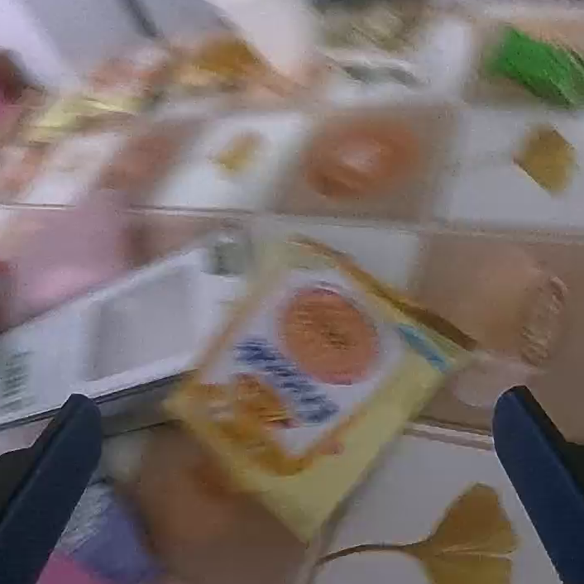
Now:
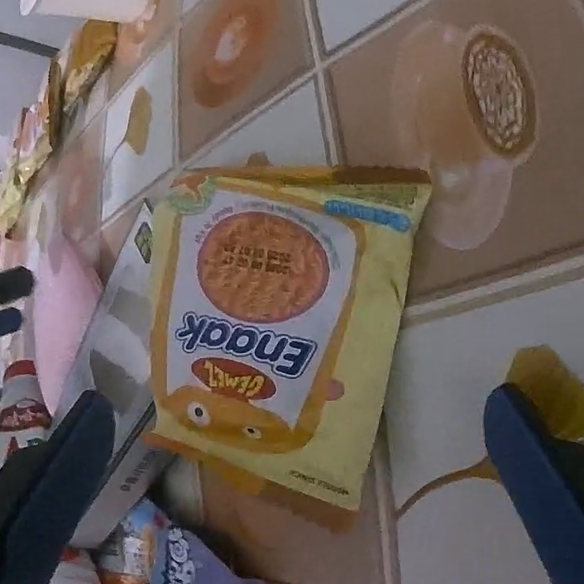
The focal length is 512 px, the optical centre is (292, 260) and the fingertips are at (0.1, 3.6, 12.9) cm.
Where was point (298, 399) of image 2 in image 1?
[303, 441]
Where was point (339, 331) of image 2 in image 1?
[361, 412]
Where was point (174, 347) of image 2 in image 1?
[227, 352]
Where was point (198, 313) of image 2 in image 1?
[263, 340]
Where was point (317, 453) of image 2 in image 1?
[295, 487]
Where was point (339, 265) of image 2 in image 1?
[383, 369]
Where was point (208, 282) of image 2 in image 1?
[285, 324]
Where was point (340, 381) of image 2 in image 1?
[340, 445]
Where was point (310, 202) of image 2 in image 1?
[388, 316]
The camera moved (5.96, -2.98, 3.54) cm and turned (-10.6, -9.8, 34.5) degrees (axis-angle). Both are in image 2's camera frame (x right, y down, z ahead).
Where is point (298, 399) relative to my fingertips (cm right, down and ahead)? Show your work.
Match in image 1: (303, 441)
Lens distortion: small
Corrected for the turn = (303, 441) rotated by (10.6, 9.8, -34.5) degrees = (458, 287)
Parallax in x = 458 − 298 = 160 px
Pixels from centre = 458 − 292 = 166 px
Depth = (focal length × move right − pixels from centre × move ahead) ÷ parallax = (512 × 5.96 − 166 × 3.54) ÷ 160 = (3051.52 − 587.64) ÷ 160 = 2463.88 ÷ 160 = 15.4 cm
Right of the camera = (x − centre x) × depth ÷ focal length = (298 − 292) × 15.4 ÷ 512 = 0.2 cm
Down from the camera = (y − centre y) × depth ÷ focal length = (399 − 260) × 15.4 ÷ 512 = 4.2 cm
Offset = (right, down, depth) − fingertips = (0.2, 4.2, 15.4) − (0.1, 3.6, 12.9) = (0.1, 0.6, 2.5) cm
Is that point where the fingertips would close? no
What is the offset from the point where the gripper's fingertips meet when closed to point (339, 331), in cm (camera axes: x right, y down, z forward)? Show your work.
Match in image 1: (361, 412)
Lens distortion: small
Corrected for the turn = (361, 412) rotated by (10.6, 9.8, -34.5) degrees = (494, 231)
Parallax in x = 494 − 339 = 155 px
Pixels from centre = 494 − 292 = 202 px
Depth = (focal length × move right − pixels from centre × move ahead) ÷ parallax = (512 × 5.96 − 202 × 3.54) ÷ 155 = (3051.52 − 715.08) ÷ 155 = 2336.44 ÷ 155 = 15.1 cm
Right of the camera = (x − centre x) × depth ÷ focal length = (339 − 292) × 15.1 ÷ 512 = 1.4 cm
Down from the camera = (y − centre y) × depth ÷ focal length = (331 − 260) × 15.1 ÷ 512 = 2.1 cm
Offset = (right, down, depth) − fingertips = (1.4, 2.1, 15.1) − (0.1, 3.6, 12.9) = (1.3, -1.5, 2.2) cm
Is that point where the fingertips would close? no
